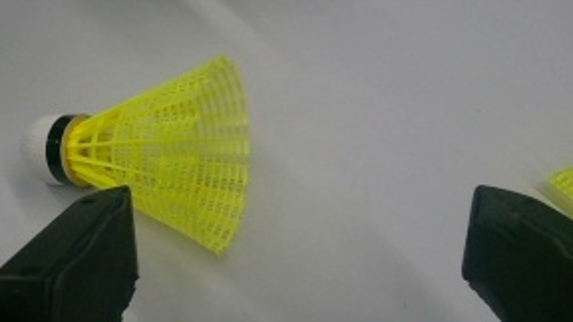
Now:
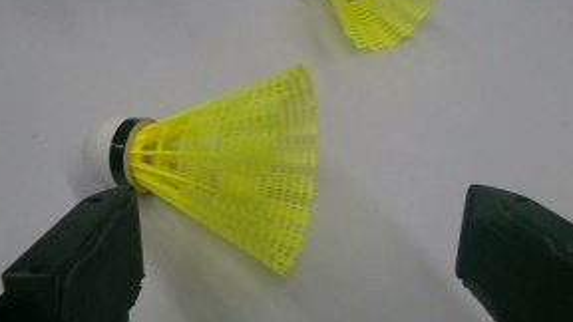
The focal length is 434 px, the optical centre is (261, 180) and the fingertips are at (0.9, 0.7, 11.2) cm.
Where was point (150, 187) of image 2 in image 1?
[88, 179]
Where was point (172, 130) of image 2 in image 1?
[106, 123]
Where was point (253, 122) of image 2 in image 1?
[185, 114]
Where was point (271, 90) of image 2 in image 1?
[199, 83]
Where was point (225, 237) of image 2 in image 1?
[164, 222]
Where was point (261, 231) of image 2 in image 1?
[198, 216]
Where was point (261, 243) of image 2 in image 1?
[198, 227]
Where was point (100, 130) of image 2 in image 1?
[36, 127]
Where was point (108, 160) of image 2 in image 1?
[45, 154]
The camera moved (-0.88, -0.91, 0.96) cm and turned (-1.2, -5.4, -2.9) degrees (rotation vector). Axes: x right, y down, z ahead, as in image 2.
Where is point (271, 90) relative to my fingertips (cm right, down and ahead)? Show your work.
Match in image 1: (199, 83)
Lens distortion: small
Corrected for the turn = (199, 83) rotated by (1.2, 5.4, 2.9) degrees = (245, 72)
Disparity in x = 245 - 271 = -26 px
Pixels from centre = 245 - 261 = -16 px
Depth = (focal length * move right - pixels from centre * move ahead) / disparity = (434 * (-0.88) - (-16) * 0.96) / (-26) = (-381.92 - (-15.36)) / (-26) = -366.56 / (-26) = 14.1 cm
Right of the camera = (x - centre x) * depth / focal length = (271 - 261) * 14.1 / 434 = 0.3 cm
Down from the camera = (y - centre y) * depth / focal length = (90 - 180) * 14.1 / 434 = -2.9 cm
Offset = (right, down, depth) - fingertips = (0.3, -2.9, 14.1) - (0.9, 0.7, 11.2) = (-0.6, -3.6, 2.9) cm
Between the fingers? no
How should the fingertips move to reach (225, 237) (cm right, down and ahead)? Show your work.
Match in image 1: (164, 222)
Lens distortion: small
Corrected for the turn = (164, 222) rotated by (1.2, 5.4, 2.9) degrees = (205, 208)
Disparity in y = 208 - 237 = -29 px
Pixels from centre = 208 - 180 = 28 px
Depth = (focal length * move down - pixels from centre * move ahead) / disparity = (434 * (-0.91) - 28 * 0.96) / (-29) = (-394.94 - 26.88) / (-29) = -421.82 / (-29) = 14.5 cm
Right of the camera = (x - centre x) * depth / focal length = (225 - 261) * 14.5 / 434 = -1.2 cm
Down from the camera = (y - centre y) * depth / focal length = (237 - 180) * 14.5 / 434 = 1.9 cm
Offset = (right, down, depth) - fingertips = (-1.2, 1.9, 14.5) - (0.9, 0.7, 11.2) = (-2.1, 1.2, 3.3) cm
Between the fingers? no
